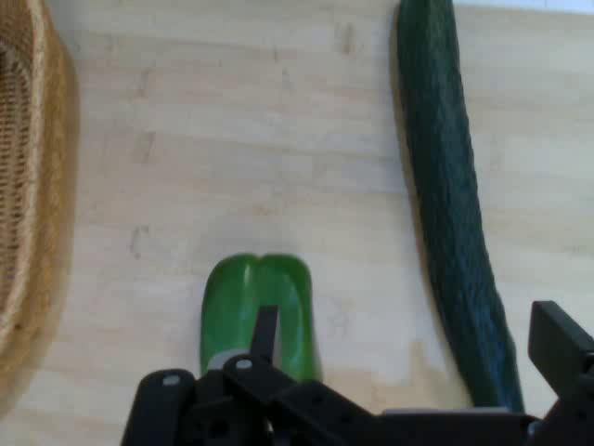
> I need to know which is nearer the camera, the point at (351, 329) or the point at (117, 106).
The point at (351, 329)
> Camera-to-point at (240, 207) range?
Approximately 377 millimetres
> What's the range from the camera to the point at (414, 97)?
Approximately 354 millimetres
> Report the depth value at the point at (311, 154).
Approximately 382 millimetres
